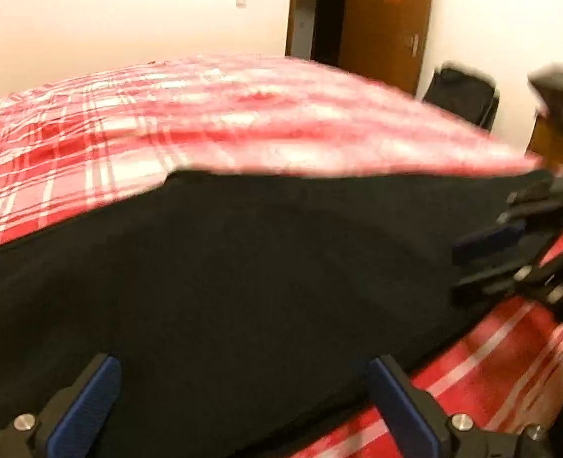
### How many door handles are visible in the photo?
One door handle is visible.

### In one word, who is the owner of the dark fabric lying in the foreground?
Unknown

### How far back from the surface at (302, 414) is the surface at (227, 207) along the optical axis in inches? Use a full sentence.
The front-to-back separation from the surface at (302, 414) back to the surface at (227, 207) is 2.9 inches.

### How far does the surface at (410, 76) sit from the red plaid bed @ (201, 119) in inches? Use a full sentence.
The surface at (410, 76) lies at a distance from the red plaid bed @ (201, 119) of about 101.8 inches.

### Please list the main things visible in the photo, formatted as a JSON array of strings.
["black cloth", "red and white plaid bedding", "wooden door", "black chair-like object", "pale wall", "gripper fingers"]

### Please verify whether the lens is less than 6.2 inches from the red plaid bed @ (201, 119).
no

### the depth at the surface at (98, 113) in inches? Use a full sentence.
Seen from the camera, the surface at (98, 113) lies at a depth of 15.6 inches.

